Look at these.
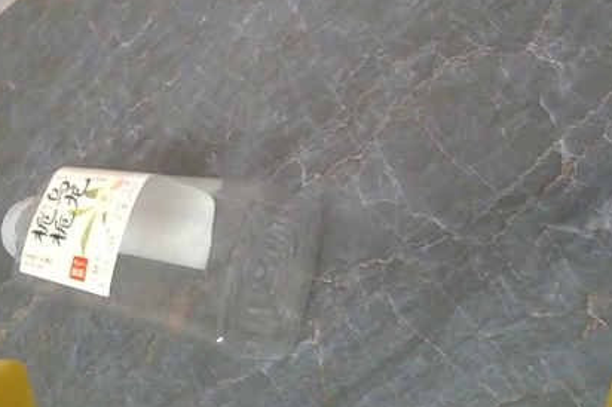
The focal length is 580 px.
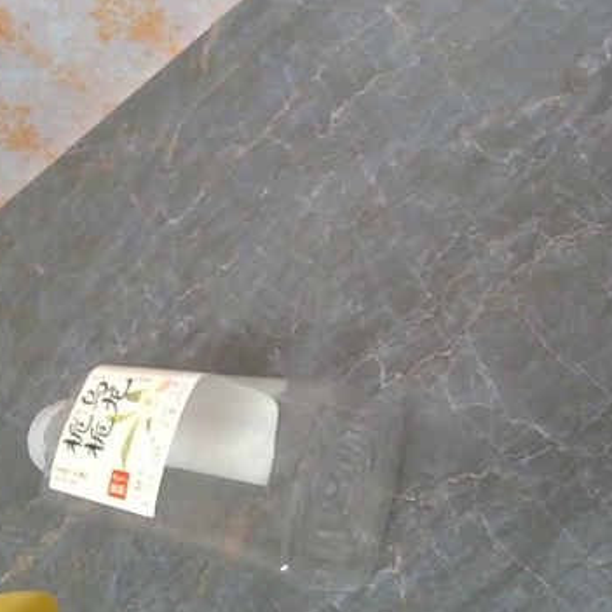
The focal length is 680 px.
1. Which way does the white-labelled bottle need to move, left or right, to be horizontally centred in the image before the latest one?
Right
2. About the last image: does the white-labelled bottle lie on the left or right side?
Left
